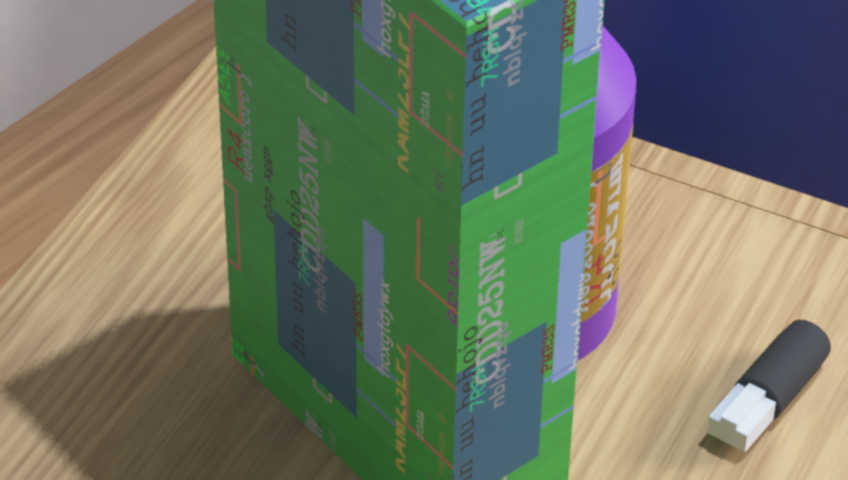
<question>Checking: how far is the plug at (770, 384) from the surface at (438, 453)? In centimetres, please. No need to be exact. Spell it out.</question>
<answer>Ten centimetres.</answer>
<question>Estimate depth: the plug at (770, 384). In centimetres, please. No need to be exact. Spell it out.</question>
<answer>Seventy-one centimetres.</answer>
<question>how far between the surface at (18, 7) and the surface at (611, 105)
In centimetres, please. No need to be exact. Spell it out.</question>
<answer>Sixty-three centimetres.</answer>
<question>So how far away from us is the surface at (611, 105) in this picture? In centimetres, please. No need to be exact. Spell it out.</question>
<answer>Sixty-eight centimetres.</answer>
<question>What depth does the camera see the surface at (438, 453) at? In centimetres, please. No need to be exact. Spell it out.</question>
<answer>Sixty-six centimetres.</answer>
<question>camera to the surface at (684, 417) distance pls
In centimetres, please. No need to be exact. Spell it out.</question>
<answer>Seventy-two centimetres.</answer>
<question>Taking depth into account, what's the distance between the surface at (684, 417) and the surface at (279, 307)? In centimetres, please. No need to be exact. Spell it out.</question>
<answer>Eleven centimetres.</answer>
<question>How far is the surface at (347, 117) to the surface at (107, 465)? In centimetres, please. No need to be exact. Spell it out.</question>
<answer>Fourteen centimetres.</answer>
